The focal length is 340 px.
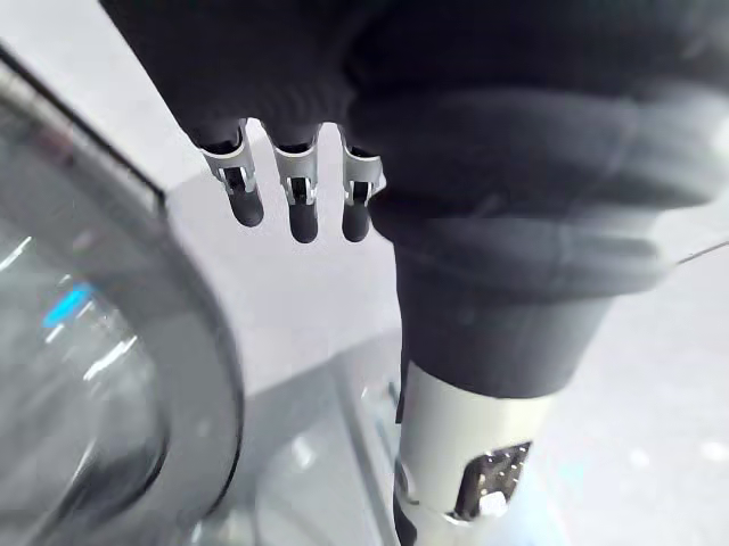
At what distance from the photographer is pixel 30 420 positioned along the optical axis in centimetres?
16.1

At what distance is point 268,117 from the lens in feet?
0.27

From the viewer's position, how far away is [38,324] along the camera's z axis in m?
0.15

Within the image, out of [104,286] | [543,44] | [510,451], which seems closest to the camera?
[543,44]

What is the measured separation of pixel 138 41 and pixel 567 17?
0.08 meters

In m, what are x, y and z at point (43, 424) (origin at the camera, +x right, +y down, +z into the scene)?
(-0.160, 0.068, 0.166)

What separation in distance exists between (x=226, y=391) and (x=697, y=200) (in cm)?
22.3

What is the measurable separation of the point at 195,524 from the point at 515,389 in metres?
0.35

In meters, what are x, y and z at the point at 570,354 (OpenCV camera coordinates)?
(0.038, 0.014, 0.067)

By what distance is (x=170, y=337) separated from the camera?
17.6 cm

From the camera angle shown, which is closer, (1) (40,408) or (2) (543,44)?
(2) (543,44)

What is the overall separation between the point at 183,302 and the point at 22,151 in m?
0.08

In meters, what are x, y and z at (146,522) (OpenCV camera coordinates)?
(-0.170, 0.179, 0.258)

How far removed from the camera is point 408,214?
6.1 cm

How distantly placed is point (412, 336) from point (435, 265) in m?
0.02

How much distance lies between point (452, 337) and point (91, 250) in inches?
6.03

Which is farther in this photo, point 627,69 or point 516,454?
point 516,454

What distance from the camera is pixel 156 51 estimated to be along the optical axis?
7.5 centimetres

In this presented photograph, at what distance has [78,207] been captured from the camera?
0.13 m

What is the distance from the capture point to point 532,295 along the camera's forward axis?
0.189 feet

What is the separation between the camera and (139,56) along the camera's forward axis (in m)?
0.08

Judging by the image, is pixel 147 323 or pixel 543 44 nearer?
pixel 543 44

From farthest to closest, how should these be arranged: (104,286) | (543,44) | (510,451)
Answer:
(104,286)
(510,451)
(543,44)
